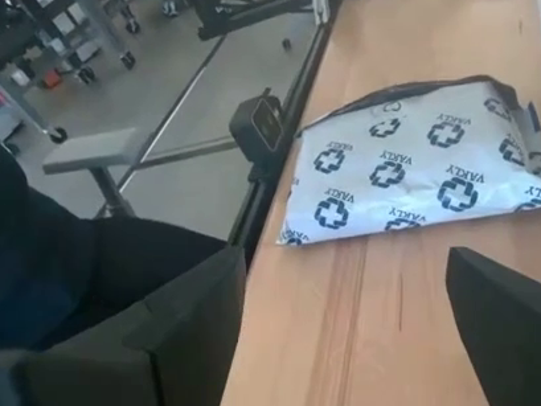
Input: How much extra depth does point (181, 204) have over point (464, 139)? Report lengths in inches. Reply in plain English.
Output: Behind point (464, 139), at a greater camera distance, sits point (181, 204), by 64.0 in.
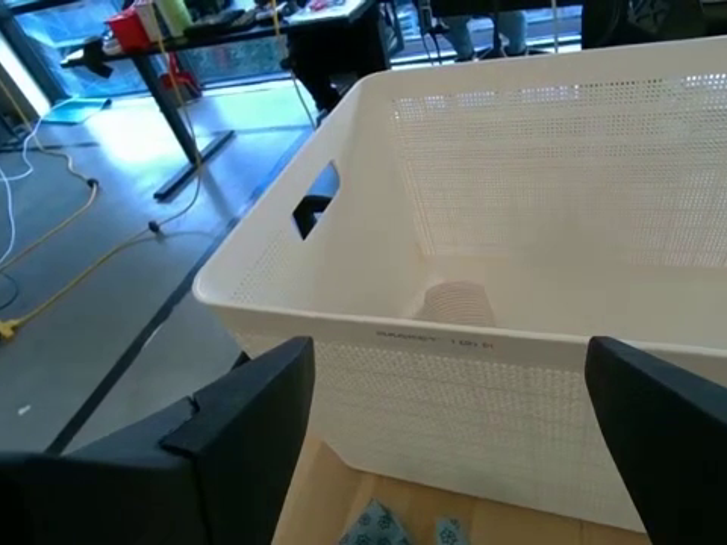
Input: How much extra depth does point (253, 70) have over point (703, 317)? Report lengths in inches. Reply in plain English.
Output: Behind point (703, 317), at a greater camera distance, sits point (253, 70), by 124.1 in.
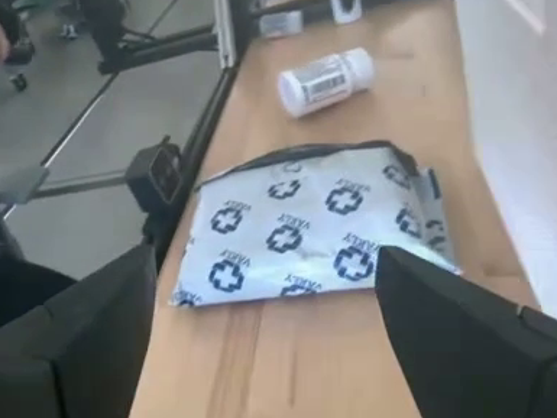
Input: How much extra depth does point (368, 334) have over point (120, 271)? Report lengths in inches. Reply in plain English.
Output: Behind point (120, 271), at a greater camera distance, sits point (368, 334), by 8.0 in.
